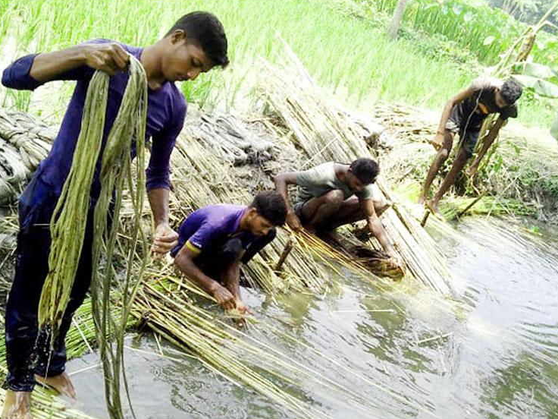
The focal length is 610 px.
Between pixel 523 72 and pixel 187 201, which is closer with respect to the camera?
pixel 187 201

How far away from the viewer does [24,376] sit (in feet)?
6.67

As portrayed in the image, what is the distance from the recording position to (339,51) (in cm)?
775

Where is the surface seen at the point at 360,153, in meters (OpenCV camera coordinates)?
(0.73, -0.50, 5.44)

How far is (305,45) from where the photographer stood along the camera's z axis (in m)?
7.37

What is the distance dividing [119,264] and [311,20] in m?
6.30

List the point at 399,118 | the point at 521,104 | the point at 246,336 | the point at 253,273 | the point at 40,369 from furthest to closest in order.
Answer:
the point at 521,104
the point at 399,118
the point at 253,273
the point at 246,336
the point at 40,369

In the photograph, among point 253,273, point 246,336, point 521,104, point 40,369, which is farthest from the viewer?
point 521,104

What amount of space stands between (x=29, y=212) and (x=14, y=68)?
1.39ft

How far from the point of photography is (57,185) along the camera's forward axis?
1820mm

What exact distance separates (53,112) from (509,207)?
5285mm

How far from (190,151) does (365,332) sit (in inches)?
64.1

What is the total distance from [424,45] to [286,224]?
11.4 m

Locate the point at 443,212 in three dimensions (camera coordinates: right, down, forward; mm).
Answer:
(1670, 27, 6138)

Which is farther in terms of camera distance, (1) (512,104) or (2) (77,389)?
(1) (512,104)

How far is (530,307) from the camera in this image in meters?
4.57

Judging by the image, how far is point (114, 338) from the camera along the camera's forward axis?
9.17 ft

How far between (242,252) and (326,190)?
3.82 feet

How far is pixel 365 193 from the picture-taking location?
13.9 ft

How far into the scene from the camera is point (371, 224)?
14.1 feet

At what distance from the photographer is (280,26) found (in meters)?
7.23

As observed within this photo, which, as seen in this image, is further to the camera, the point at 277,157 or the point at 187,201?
the point at 277,157

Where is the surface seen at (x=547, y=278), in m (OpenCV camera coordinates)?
(2.37, 0.61, 5.34)
